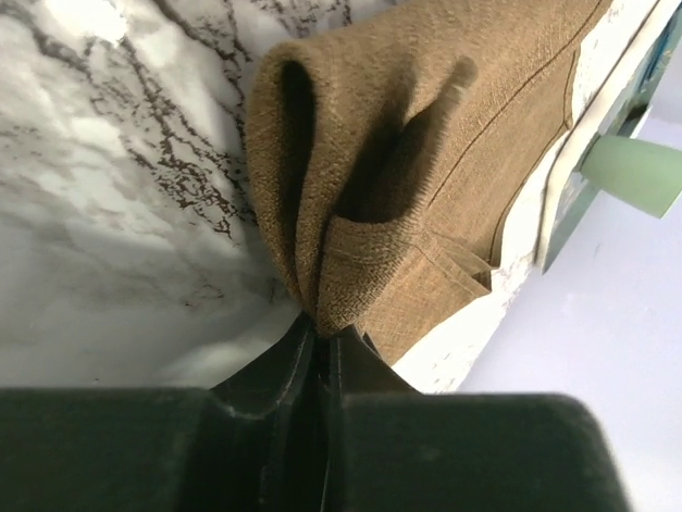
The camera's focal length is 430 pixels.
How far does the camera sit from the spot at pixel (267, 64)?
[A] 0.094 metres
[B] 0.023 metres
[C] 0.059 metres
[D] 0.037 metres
[A] 0.094 metres
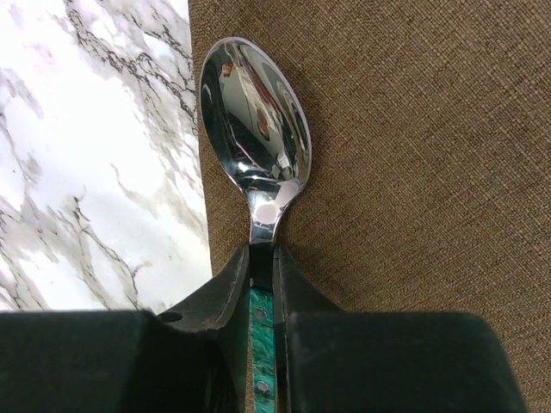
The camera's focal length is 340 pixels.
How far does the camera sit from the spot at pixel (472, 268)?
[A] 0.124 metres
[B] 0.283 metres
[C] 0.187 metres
[A] 0.124 metres
